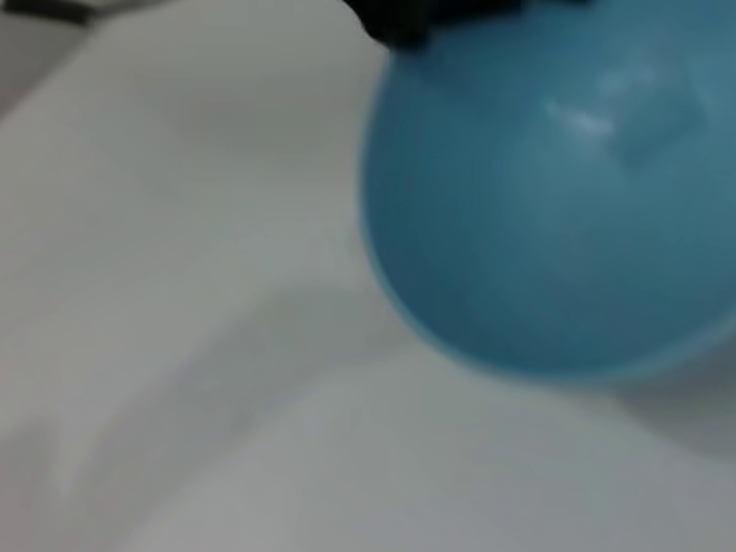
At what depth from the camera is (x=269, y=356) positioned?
0.525 m

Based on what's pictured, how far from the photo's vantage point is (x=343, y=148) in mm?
582

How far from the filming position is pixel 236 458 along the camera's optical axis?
0.509 m

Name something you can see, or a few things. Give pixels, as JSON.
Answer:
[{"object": "bowl", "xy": [661, 167]}]

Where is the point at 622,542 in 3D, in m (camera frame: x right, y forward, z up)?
(0.082, 0.402, -0.086)

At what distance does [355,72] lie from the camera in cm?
60.8

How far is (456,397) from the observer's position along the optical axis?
468 millimetres

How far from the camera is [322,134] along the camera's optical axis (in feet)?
1.943

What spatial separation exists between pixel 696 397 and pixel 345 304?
0.162 meters

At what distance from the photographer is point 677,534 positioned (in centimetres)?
39.4

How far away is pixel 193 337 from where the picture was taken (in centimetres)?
55.6

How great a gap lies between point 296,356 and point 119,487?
0.090 m

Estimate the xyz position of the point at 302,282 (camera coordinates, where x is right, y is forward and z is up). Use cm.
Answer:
(-2.8, 54.0, -0.3)
